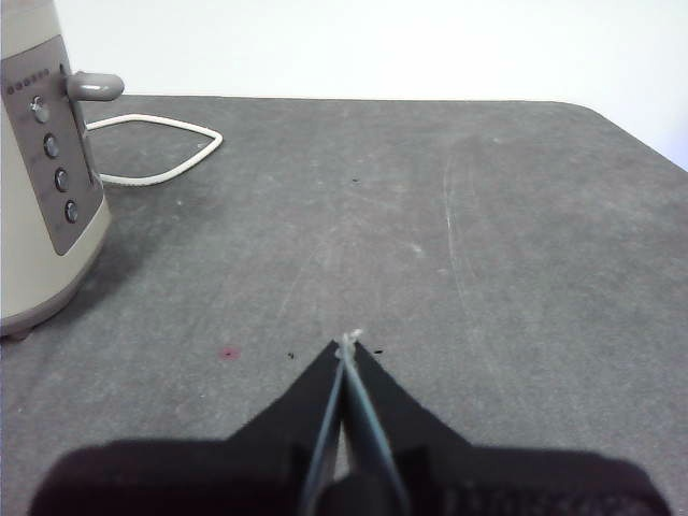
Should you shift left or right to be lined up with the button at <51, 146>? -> left
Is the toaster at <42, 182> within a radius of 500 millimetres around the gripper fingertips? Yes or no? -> Yes
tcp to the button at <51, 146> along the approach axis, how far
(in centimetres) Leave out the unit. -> 16.3
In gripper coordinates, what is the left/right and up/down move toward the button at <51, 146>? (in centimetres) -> left 16.9, up 3.1
